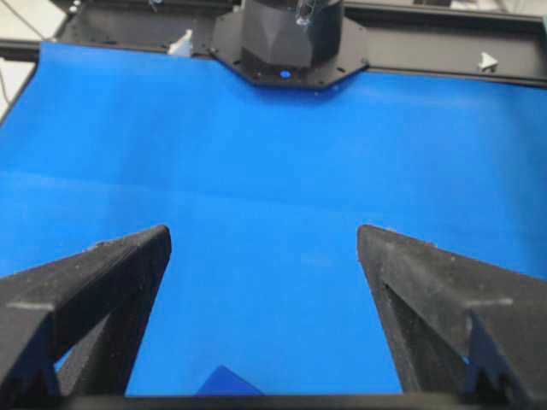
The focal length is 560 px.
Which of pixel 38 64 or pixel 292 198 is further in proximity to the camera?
pixel 38 64

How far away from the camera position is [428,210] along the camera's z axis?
55.6cm

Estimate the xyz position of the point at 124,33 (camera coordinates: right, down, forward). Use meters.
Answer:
(-0.196, -0.242, 0.748)

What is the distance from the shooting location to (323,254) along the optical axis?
51.4 centimetres

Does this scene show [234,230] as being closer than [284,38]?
Yes

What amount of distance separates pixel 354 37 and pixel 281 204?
0.974 feet

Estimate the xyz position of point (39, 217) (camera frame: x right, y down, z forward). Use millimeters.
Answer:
(-212, 4, 511)

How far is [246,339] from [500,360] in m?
0.38

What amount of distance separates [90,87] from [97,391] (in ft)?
1.94

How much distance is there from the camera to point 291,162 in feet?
1.95

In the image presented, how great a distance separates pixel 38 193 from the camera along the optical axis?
53.0 centimetres

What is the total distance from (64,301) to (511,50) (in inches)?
31.43

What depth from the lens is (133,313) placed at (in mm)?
130

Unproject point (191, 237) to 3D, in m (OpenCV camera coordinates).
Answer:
(-0.072, 0.023, 0.515)

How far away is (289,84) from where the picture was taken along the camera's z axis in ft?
2.16

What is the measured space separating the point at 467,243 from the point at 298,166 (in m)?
0.19

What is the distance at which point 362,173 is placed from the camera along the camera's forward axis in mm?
586

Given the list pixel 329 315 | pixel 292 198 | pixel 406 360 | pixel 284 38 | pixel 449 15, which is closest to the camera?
pixel 406 360

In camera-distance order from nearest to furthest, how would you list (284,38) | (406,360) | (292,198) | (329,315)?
(406,360) < (329,315) < (292,198) < (284,38)

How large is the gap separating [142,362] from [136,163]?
22.6 centimetres

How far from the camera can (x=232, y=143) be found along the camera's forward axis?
607mm

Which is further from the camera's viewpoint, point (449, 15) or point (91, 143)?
point (449, 15)

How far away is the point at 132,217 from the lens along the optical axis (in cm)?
52.4
